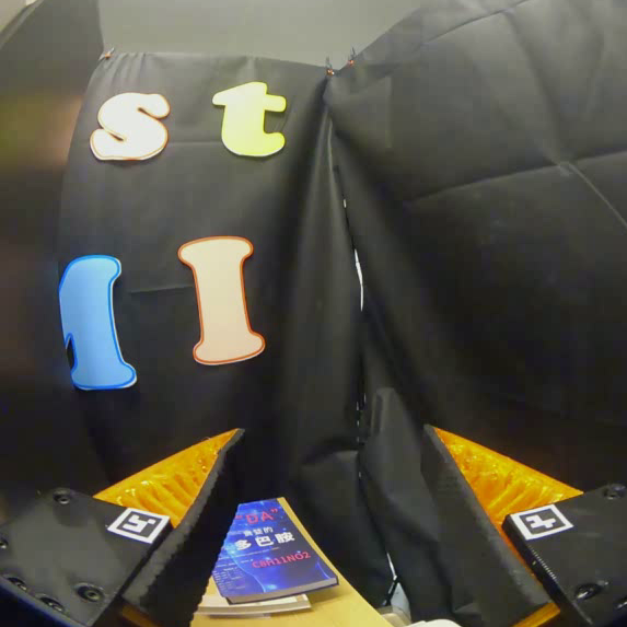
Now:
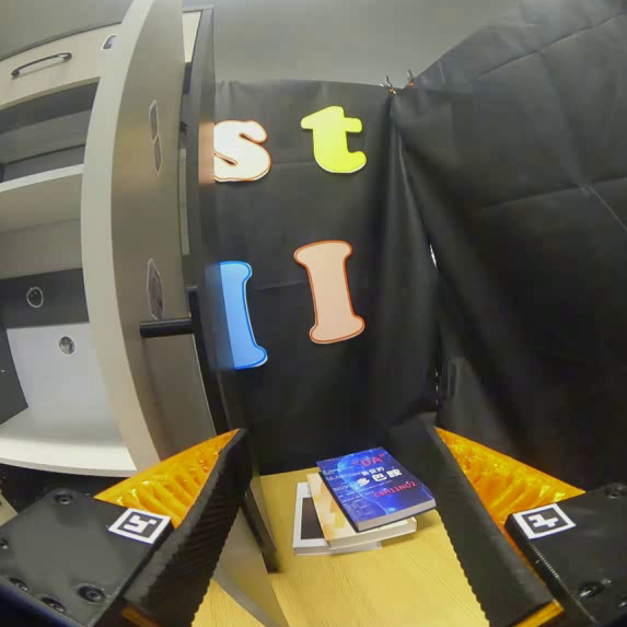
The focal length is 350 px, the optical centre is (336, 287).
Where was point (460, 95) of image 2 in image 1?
[403, 65]
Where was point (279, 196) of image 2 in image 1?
[170, 180]
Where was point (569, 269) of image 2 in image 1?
[536, 281]
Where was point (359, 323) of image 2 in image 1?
[258, 341]
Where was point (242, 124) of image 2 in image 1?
[143, 96]
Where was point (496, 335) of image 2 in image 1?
[428, 365]
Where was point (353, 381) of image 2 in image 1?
[248, 411]
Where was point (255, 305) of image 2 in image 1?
[123, 312]
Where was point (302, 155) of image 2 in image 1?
[206, 134]
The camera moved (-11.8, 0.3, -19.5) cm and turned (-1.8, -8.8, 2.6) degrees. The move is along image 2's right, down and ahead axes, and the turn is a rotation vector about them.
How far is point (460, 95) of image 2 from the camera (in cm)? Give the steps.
Same point in image 1: (403, 65)
Lens distortion: too large to triangulate
Depth ≈ 75.6 cm
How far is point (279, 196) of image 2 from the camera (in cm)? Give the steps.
Same point in image 1: (170, 180)
Lens distortion: too large to triangulate
Depth ≈ 93.7 cm
